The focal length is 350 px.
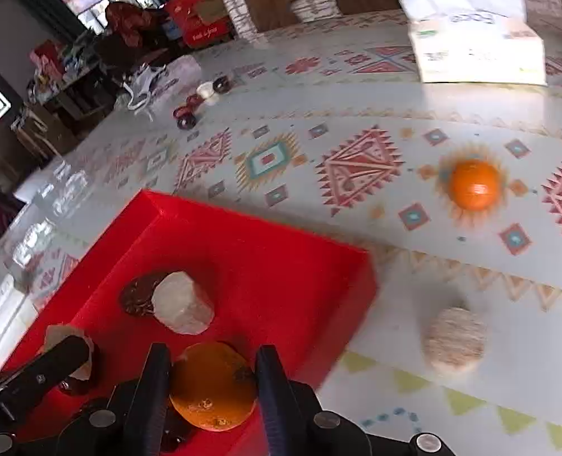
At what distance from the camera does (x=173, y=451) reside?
0.481 feet

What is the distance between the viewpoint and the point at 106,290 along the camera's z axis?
0.895 feet

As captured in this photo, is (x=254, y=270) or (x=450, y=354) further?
(x=254, y=270)

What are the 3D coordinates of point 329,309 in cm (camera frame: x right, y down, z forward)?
(2.8, 4.4, 18.6)

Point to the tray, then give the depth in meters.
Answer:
(327, 282), 0.198 meters

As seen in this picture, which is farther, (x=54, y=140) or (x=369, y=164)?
(x=54, y=140)

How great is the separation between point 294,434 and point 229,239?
193 millimetres

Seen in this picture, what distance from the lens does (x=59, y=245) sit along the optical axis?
1.260 feet

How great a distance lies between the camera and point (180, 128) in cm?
43.2

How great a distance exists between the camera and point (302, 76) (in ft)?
1.355

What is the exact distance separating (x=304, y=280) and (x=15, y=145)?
508.0 centimetres

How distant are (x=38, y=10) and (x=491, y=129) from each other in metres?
5.684

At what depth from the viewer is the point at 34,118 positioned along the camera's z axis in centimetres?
323.9

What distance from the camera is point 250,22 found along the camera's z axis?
0.811m

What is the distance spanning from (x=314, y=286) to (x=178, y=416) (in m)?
0.106

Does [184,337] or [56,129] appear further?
[56,129]

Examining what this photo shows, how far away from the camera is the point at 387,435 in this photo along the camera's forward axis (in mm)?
133

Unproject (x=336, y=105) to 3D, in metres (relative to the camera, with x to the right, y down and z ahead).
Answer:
(0.060, -0.125, 0.334)
